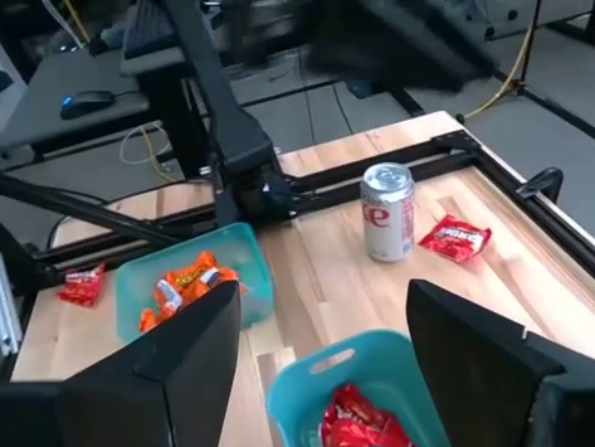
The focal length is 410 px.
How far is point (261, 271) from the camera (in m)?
0.534
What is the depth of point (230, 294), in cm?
9.6
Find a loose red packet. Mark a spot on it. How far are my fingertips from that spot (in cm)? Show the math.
Where the fingertips would meet: pixel (330, 296), depth ≈ 10.9 cm
Loose red packet: pixel (455, 237), depth ≈ 55.3 cm
Ahead = object depth - fingertip depth = 55.3 - 10.9 = 44.4 cm
Right of the fingertips ≈ 21.3 cm
Down from the fingertips ≈ -0.4 cm
Distance = sqrt(ahead^2 + right^2 + down^2) = sqrt(44.4^2 + 21.3^2 + (-0.4)^2) = 49.2 cm
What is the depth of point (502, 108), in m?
2.327
